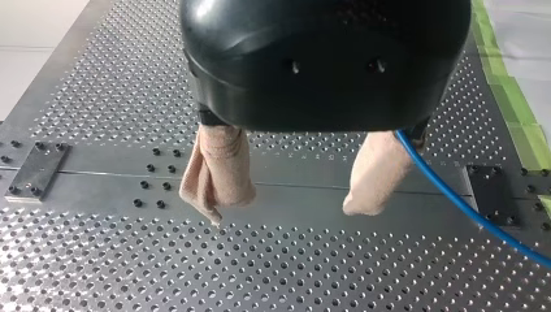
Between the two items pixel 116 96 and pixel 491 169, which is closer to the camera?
pixel 491 169

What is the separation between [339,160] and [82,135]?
39.6 cm

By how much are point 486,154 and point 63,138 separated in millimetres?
642

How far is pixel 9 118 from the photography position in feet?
2.081

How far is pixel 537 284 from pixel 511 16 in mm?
619

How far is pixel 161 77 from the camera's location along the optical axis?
27.65 inches

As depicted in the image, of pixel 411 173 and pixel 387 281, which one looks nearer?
pixel 387 281

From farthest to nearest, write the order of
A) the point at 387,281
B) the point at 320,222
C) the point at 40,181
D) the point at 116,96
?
the point at 116,96 > the point at 40,181 > the point at 320,222 > the point at 387,281

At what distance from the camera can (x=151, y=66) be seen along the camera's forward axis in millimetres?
720

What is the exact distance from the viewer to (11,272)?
47.0 centimetres

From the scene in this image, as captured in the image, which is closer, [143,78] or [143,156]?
[143,156]

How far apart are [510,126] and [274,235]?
1.378 feet

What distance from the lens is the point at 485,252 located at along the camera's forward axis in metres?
0.490

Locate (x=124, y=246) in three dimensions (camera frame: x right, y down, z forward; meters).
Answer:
(-0.194, 0.097, 0.493)

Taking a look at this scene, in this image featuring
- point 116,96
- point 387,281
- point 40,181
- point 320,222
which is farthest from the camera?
point 116,96

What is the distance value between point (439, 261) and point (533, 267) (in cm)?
11.1

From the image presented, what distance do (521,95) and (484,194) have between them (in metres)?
0.247

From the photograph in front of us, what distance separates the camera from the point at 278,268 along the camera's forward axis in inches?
18.74

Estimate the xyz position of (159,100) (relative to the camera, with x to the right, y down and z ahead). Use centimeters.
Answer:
(-20.3, -11.3, 66.3)

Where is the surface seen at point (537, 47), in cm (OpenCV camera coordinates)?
(49.9, -23.5, 76.6)

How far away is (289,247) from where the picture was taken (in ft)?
1.620

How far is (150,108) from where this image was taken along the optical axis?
0.651 m

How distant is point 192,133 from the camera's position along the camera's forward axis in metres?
0.618
